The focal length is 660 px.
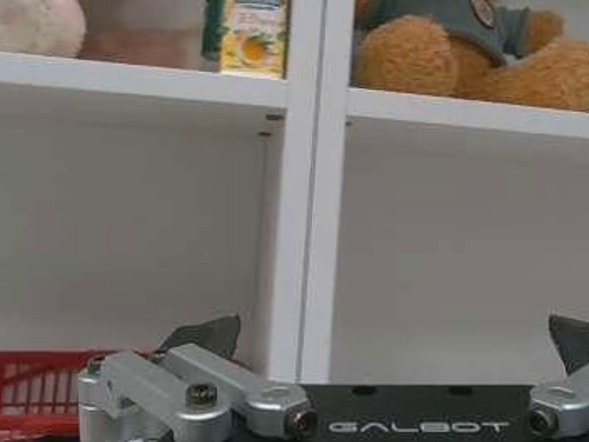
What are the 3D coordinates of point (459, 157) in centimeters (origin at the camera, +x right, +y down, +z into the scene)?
(17.0, -6.5, 65.6)

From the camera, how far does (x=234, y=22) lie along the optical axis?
1.419 feet

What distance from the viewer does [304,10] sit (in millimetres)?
405

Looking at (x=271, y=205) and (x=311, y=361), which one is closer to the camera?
(x=311, y=361)

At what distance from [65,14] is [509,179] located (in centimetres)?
45.1

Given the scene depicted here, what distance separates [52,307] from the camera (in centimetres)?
63.2

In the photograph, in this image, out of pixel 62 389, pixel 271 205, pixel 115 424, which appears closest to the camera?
pixel 115 424

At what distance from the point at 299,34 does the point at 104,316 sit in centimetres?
35.7

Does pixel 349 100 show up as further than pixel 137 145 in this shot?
No

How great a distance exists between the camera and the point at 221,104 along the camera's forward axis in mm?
414

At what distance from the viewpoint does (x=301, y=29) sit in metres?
0.405

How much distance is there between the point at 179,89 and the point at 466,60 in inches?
9.84

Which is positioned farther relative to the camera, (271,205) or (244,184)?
(244,184)

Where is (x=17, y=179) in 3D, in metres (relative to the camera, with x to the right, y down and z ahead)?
(-0.250, -0.039, 0.623)

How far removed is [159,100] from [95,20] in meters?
0.244

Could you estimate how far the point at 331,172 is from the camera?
0.411 m

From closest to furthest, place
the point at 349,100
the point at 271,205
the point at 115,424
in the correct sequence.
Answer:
1. the point at 115,424
2. the point at 349,100
3. the point at 271,205

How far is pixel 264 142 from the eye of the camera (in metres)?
0.642

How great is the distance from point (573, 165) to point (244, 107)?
1.295 ft

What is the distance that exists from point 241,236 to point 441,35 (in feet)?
0.978

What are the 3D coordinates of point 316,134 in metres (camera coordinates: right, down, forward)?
(0.014, -0.055, 0.411)

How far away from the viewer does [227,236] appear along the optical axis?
2.114 feet

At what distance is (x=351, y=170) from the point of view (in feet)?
2.141
